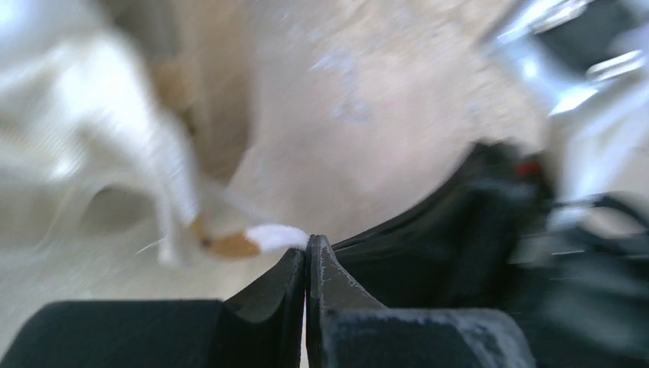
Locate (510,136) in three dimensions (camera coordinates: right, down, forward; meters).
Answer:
(0.160, -0.045, 0.290)

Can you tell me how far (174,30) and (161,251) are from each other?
0.438 ft

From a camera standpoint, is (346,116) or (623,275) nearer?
(623,275)

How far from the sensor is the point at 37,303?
0.165 m

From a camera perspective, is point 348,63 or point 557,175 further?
point 348,63

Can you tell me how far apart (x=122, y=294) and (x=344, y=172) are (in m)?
0.151

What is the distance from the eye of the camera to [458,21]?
283 millimetres

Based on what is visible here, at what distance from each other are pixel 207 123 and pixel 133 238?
0.079 metres

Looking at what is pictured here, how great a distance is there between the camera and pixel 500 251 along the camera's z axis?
0.373 feet

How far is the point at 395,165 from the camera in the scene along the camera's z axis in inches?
9.72

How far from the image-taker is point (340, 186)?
230mm

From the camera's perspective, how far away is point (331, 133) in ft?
0.760

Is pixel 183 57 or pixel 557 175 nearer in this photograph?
pixel 557 175

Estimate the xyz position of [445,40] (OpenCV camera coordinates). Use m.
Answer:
(0.097, -0.123, 0.276)

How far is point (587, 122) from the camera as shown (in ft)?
0.319

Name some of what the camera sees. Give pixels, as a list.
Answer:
- white tie (278,237)

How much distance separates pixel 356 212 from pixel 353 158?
0.127 ft

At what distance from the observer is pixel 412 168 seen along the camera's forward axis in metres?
0.252
